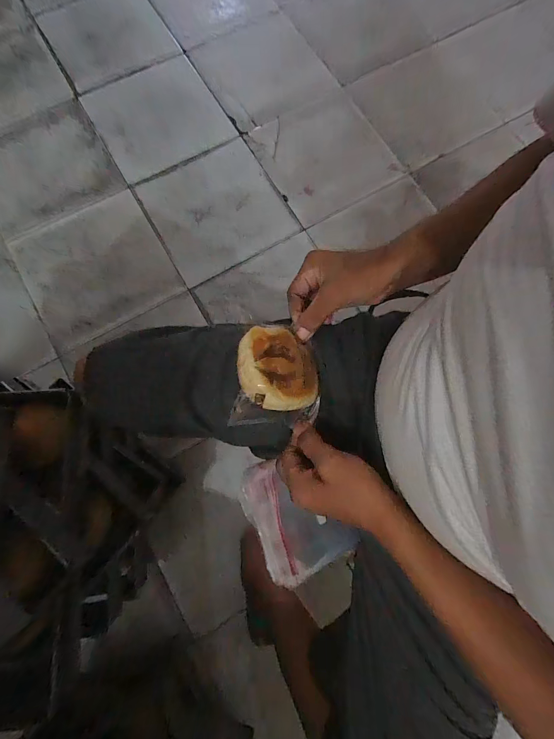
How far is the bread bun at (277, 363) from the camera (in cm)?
36.4
